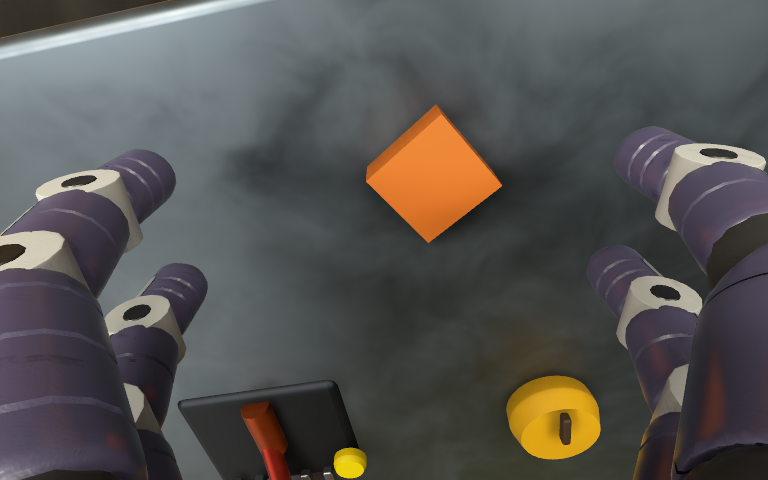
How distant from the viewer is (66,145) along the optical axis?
231mm

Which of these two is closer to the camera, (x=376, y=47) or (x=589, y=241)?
(x=376, y=47)

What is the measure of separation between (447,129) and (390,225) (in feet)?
0.238

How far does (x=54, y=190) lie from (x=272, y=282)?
146 mm

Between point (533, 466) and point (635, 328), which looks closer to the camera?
point (635, 328)

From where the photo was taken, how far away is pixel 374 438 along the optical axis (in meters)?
0.355

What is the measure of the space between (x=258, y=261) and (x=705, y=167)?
22.8 cm

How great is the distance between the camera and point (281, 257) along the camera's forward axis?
267 mm

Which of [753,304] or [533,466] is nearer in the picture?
[753,304]

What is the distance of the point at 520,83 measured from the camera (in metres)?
0.217

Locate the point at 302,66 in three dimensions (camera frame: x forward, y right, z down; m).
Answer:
(0.213, -0.041, -0.087)

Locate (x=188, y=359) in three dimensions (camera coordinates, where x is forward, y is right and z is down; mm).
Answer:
(309, -142, 87)

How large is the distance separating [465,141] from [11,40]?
22.9cm

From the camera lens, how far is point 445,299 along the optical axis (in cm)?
28.4

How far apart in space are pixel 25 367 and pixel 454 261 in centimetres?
22.5

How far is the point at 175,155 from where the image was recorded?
0.769 ft

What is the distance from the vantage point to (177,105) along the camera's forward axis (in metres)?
0.221

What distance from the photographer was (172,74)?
21.4 centimetres

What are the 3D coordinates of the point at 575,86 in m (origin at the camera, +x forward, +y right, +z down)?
(0.218, 0.098, -0.079)

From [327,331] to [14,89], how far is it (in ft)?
0.721

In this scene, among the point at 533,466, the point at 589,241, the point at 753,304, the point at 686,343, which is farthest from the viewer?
the point at 533,466

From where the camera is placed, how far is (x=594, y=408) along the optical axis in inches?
11.89

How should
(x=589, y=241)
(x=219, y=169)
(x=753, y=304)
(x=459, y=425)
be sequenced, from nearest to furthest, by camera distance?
(x=753, y=304) → (x=219, y=169) → (x=589, y=241) → (x=459, y=425)
